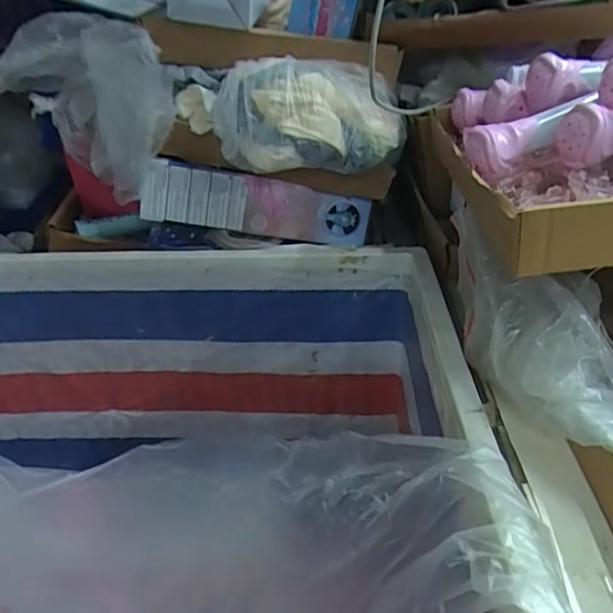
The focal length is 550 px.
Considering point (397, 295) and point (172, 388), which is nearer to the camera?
point (397, 295)

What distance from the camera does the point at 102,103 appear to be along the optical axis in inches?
31.08

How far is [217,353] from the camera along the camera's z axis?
2.729 feet

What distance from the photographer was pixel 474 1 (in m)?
0.668

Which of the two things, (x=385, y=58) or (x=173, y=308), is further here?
(x=173, y=308)

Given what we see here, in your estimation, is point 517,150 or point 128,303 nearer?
point 517,150

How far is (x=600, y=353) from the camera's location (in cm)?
44.4

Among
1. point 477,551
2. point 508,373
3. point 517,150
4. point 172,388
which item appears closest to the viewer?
point 477,551

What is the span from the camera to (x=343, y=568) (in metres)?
0.466

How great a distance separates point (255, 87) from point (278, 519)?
496 millimetres

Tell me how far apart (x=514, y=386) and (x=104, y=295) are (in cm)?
57.3

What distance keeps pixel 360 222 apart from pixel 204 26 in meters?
0.340

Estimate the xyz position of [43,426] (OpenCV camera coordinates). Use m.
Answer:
(-0.439, 0.200, 0.914)

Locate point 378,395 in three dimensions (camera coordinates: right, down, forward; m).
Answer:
(0.110, 0.135, 0.834)

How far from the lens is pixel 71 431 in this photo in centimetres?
92.3

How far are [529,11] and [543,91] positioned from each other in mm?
141

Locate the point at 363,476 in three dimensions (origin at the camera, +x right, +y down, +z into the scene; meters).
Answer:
(0.051, 0.150, 0.484)

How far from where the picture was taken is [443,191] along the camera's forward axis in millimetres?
761

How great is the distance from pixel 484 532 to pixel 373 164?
0.488 m

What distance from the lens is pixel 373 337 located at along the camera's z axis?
0.802 m

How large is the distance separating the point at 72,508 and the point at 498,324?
0.536 metres

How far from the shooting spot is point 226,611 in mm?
553

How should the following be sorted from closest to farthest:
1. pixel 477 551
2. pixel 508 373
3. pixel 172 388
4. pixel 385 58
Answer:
pixel 477 551 < pixel 508 373 < pixel 385 58 < pixel 172 388
